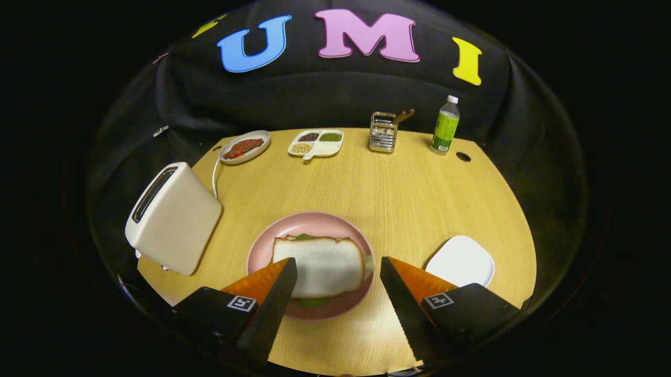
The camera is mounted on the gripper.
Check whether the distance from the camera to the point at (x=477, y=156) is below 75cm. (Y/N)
Y
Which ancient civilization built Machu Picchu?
The Inca
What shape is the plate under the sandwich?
Round
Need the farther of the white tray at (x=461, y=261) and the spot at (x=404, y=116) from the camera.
the spot at (x=404, y=116)
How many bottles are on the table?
There is one bottle on the table.
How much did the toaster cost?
The photo can't tell us what the toaster cost.
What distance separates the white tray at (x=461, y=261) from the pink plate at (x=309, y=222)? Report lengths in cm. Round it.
29cm
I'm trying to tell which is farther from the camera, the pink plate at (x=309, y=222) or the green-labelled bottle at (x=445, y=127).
the green-labelled bottle
